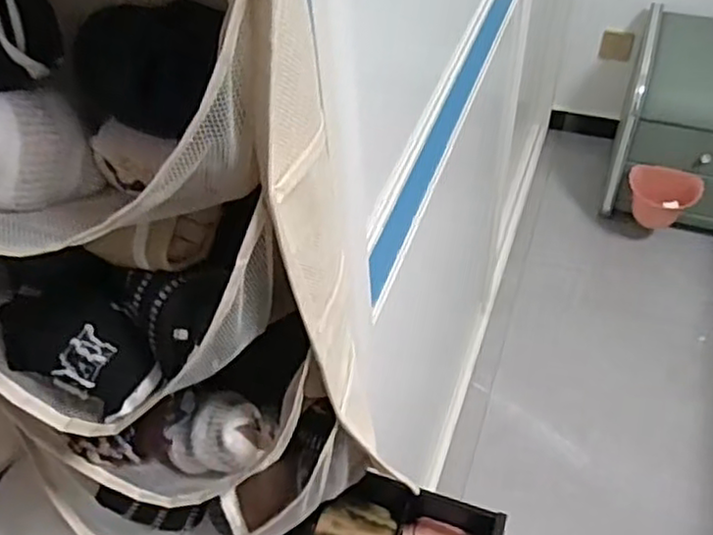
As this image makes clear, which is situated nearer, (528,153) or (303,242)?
(303,242)

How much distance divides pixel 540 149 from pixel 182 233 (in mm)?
1971

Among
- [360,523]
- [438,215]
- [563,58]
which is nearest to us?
[360,523]

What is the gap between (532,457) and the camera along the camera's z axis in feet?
5.190

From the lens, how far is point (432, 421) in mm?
1454

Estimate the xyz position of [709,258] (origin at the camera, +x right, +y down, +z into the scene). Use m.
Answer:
(0.973, -0.023, 1.835)

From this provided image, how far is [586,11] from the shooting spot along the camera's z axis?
2.026m

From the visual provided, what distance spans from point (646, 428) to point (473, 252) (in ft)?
1.872

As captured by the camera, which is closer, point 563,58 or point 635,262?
point 635,262

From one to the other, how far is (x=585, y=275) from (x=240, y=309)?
5.816 ft

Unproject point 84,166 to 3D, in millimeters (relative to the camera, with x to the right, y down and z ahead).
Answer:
(-126, -47, 323)

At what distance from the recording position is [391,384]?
4.466 ft

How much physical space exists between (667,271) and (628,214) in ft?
0.650

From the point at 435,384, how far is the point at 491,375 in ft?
0.808

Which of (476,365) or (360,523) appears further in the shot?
(476,365)

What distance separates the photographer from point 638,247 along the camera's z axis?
1884 mm

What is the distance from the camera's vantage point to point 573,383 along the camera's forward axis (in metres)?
1.585

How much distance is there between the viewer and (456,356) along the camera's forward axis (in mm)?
1514

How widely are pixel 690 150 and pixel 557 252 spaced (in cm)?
44.3

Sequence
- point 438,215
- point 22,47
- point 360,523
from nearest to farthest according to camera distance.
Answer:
point 22,47
point 360,523
point 438,215

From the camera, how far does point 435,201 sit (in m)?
1.337

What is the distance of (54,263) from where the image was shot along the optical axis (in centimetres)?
36.6

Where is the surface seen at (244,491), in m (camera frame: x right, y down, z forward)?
(-0.078, 0.158, 0.479)
